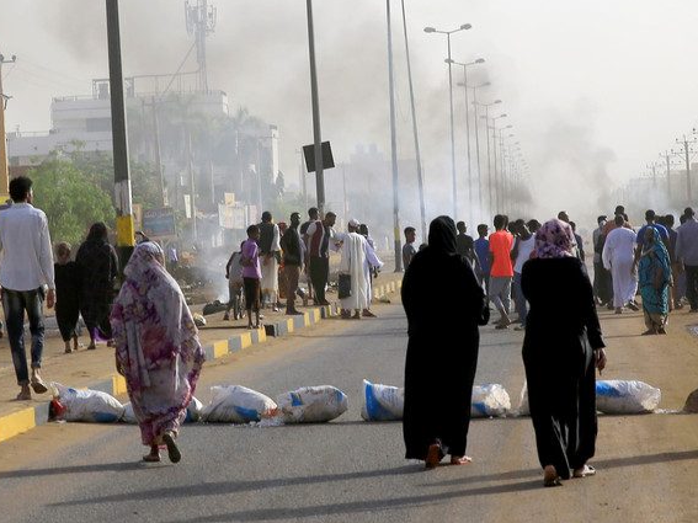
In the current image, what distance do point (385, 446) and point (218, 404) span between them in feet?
6.07

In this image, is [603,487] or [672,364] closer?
[603,487]

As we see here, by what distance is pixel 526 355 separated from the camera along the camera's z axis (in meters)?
7.26

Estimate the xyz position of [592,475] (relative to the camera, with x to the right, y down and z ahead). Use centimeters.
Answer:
(134, 118, 708)

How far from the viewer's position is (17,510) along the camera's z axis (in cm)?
655

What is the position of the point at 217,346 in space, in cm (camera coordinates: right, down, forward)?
(-171, 110, 1650)

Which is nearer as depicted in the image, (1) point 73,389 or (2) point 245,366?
(1) point 73,389

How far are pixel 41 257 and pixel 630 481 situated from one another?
5417 mm

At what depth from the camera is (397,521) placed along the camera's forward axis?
598cm

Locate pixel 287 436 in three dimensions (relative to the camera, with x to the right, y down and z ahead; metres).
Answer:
(-0.43, 1.22, 8.92)

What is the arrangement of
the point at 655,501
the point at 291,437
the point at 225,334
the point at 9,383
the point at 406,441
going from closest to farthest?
the point at 655,501
the point at 406,441
the point at 291,437
the point at 9,383
the point at 225,334

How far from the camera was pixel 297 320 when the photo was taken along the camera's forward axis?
22.1 metres

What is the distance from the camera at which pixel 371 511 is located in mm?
6217

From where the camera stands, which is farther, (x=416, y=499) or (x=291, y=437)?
(x=291, y=437)

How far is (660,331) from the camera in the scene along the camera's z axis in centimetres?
1751

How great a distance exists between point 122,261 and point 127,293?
6.07 metres

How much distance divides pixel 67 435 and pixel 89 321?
6.91 m

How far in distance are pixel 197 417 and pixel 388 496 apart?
3545mm

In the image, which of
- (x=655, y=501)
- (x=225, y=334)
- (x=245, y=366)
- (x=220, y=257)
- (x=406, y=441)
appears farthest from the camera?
(x=220, y=257)

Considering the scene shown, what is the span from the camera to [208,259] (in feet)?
210

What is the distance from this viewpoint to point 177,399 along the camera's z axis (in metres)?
8.07

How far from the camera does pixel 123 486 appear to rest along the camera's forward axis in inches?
281

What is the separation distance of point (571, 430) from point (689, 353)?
25.8ft
